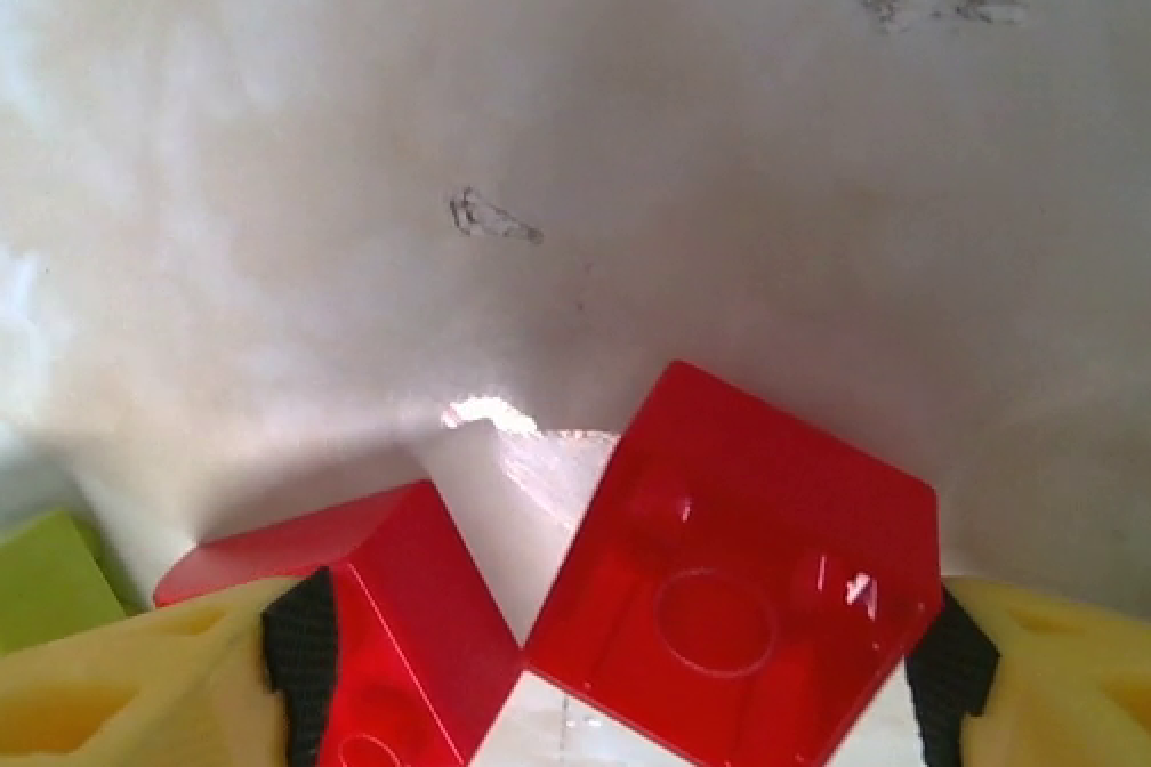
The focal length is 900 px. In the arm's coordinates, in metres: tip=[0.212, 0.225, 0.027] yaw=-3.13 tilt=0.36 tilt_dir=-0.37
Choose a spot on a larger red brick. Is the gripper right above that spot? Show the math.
Larger red brick: pixel (738, 640)
Where the gripper would land: (618, 622)
Offset right in the picture ≈ 0.012 m
Offset up in the picture ≈ 0.003 m
Picture right, in the arm's axes = (cos(yaw), sin(yaw)) = (cos(-3.13), sin(-3.13)) = (-1.000, -0.012)
Picture up, in the arm's axes = (-sin(yaw), cos(yaw)) = (0.012, -1.000)
Move = offset right * picture right + offset up * picture up = 0.012 * (-1.000, -0.012) + 0.003 * (0.012, -1.000) = (-0.012, -0.003) m
New position = tip + move = (0.212, 0.225) + (-0.012, -0.003) = (0.200, 0.222) m
Distance to move = sqrt((-0.012)^2 + (-0.003)^2) = 0.012 m
Lined up (within 0.02 m)? 0.012 < 0.02, so yes
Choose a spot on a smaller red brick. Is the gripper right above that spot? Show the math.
Smaller red brick: pixel (407, 617)
Where the gripper would land: (618, 622)
Offset right in the picture ≈ -0.029 m
Offset up in the picture ≈ -0.011 m
Picture right, in the arm's axes = (cos(yaw), sin(yaw)) = (cos(-3.13), sin(-3.13)) = (-1.000, -0.012)
Picture up, in the arm's axes = (-sin(yaw), cos(yaw)) = (0.012, -1.000)
Move = offset right * picture right + offset up * picture up = -0.029 * (-1.000, -0.012) + (-0.011) * (0.012, -1.000) = (0.029, 0.011) m
New position = tip + move = (0.212, 0.225) + (0.029, 0.011) = (0.241, 0.236) m
Distance to move = sqrt(0.029^2 + 0.011^2) = 0.031 m
Lined up (within 0.02 m)? 0.031 >= 0.02, so no
